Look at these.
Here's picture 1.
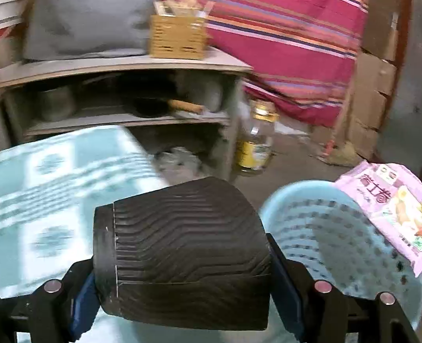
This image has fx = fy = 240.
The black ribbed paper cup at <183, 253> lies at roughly 0.087 m from the camera.
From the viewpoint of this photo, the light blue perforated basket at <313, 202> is 0.328 m away.
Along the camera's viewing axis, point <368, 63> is 1.234 m out.
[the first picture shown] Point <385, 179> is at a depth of 0.188 m.
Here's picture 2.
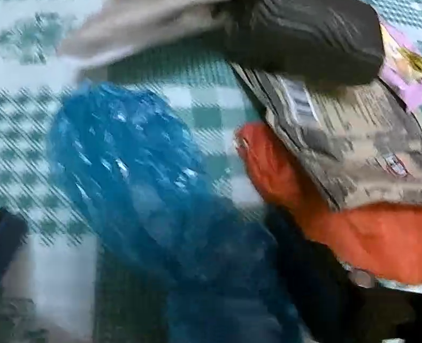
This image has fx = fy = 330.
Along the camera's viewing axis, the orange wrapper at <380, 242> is 0.137 m out.
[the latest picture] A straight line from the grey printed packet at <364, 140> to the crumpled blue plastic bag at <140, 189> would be 0.116 m long.
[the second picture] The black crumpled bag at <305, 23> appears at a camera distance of 0.132 m.
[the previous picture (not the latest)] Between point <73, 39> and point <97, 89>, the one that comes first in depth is point <73, 39>.
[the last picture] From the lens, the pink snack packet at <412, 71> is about 0.197 m away.
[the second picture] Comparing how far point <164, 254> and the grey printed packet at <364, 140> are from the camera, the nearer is point <164, 254>.
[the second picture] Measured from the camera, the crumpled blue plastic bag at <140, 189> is 0.099 m away.
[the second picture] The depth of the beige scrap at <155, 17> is 0.113 m.
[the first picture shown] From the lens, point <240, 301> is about 0.085 m away.
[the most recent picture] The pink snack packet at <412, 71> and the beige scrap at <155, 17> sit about 0.187 m from each other.
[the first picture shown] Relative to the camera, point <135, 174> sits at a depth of 0.309 m.
